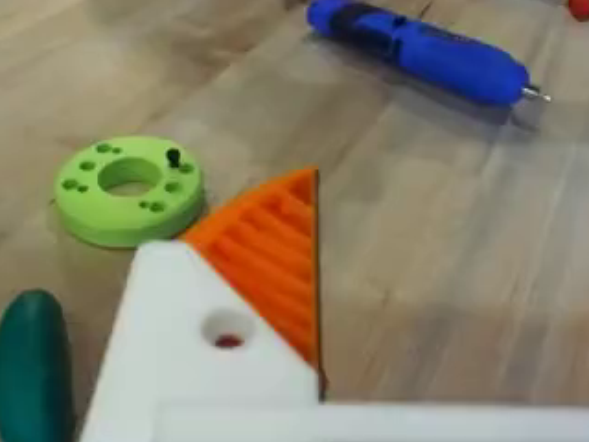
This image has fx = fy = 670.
- Guess the length of the blue screwdriver. Give it in cm. Digits only.
= 22.3
- how wide would u say the blue screwdriver is
Give it in cm. Digits only.
= 4.3
- Would the lime-green disc go between two walls 16 cm apart?
= Yes
- Measure the straight-line distance from the dark green vegetable near column 30, row 367 to the lime-green disc near column 127, row 188. Give it in cm. Digits only.
= 15.6
- what is distance of the dark green vegetable near column 30, row 367 to the camera
Give it in cm. Digits only.
= 29.0
